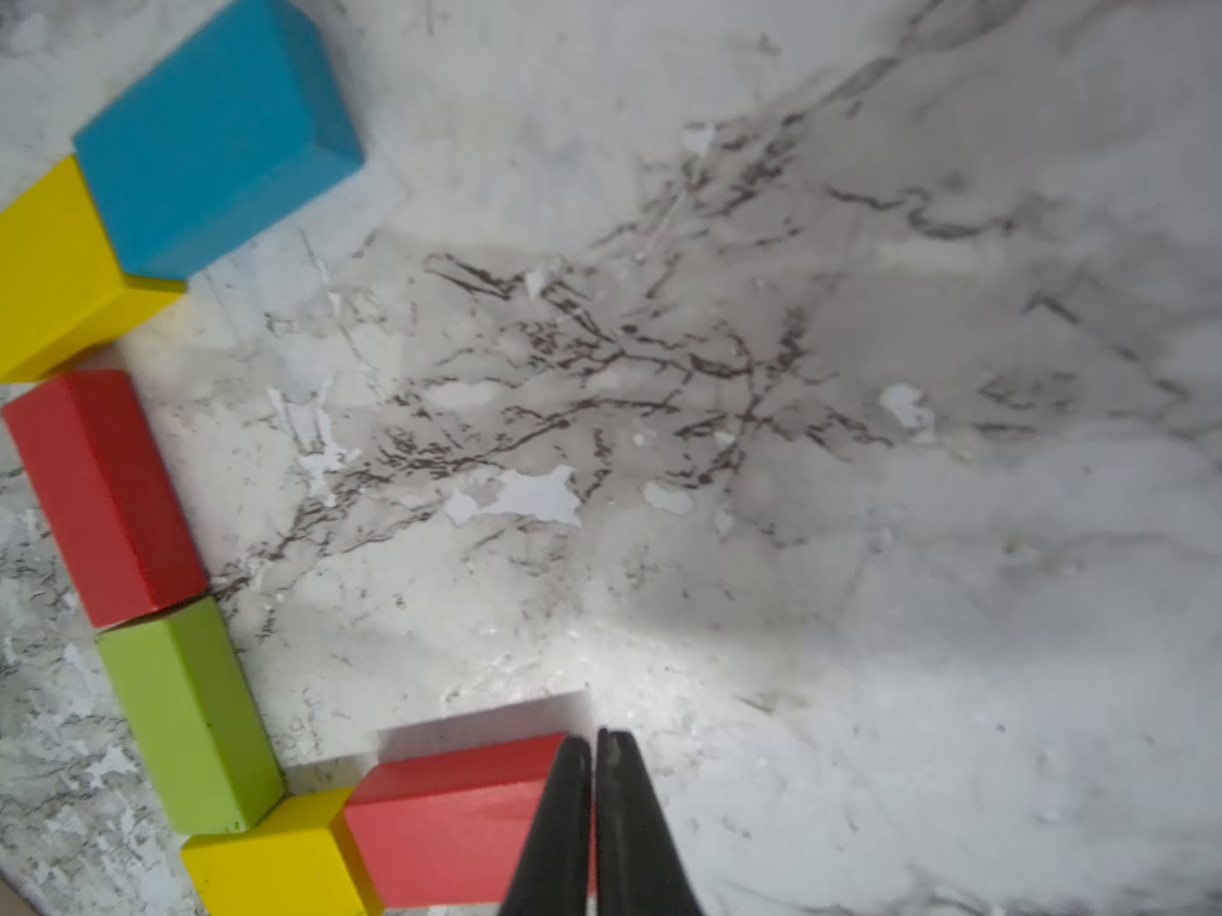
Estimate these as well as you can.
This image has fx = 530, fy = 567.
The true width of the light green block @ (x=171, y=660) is 33 mm.
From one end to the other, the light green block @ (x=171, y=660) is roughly 60 mm.
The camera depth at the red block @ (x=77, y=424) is 132 mm.
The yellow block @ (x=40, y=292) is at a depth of 127 mm.
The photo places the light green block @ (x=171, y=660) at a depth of 140 mm.
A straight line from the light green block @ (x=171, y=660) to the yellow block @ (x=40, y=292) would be 90 mm long.
